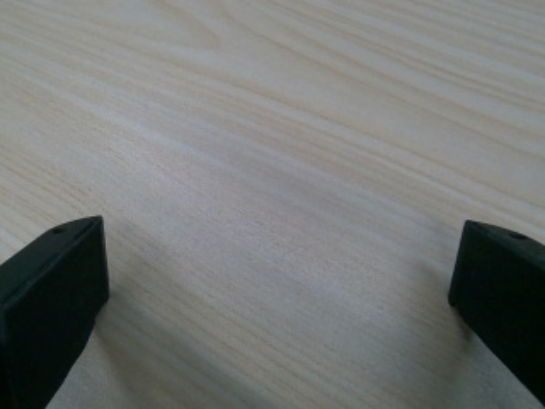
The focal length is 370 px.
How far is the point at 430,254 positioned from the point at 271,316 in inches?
1.90

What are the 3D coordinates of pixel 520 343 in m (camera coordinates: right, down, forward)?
(0.046, 0.026, 0.072)

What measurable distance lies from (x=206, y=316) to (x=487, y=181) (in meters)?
0.095

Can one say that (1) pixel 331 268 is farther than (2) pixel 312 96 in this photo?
No

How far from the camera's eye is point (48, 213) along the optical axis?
104 mm

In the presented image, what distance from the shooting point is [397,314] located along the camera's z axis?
0.099m

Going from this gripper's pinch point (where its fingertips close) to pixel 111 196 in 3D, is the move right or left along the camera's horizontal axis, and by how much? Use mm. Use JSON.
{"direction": "left", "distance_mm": 48}

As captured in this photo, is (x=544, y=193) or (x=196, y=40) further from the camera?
(x=196, y=40)

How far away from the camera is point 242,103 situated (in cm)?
12.9

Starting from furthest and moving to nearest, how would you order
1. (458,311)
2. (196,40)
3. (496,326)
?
(196,40)
(458,311)
(496,326)

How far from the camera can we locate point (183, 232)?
10.5cm

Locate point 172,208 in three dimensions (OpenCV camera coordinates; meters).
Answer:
(-0.030, 0.001, 0.108)

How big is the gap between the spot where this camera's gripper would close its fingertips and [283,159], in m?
0.022

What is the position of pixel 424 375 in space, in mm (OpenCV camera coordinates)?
(37, 42, 93)

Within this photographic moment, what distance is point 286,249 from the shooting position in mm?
105

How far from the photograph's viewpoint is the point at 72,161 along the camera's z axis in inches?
4.46

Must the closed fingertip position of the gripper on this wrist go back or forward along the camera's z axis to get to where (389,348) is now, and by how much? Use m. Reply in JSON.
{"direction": "back", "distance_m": 0.017}

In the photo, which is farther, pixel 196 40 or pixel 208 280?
pixel 196 40

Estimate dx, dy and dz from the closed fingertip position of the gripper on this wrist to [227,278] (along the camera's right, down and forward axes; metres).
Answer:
(-0.012, 0.014, -0.013)

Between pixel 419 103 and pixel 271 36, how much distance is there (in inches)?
2.42

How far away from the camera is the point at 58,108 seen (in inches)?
4.83

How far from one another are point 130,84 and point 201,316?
0.285 feet

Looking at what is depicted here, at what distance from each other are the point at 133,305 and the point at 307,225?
0.174 ft

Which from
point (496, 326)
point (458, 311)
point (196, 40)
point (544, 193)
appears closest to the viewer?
point (496, 326)

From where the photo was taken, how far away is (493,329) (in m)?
0.079

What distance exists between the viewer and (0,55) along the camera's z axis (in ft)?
0.434

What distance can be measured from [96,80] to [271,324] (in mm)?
105
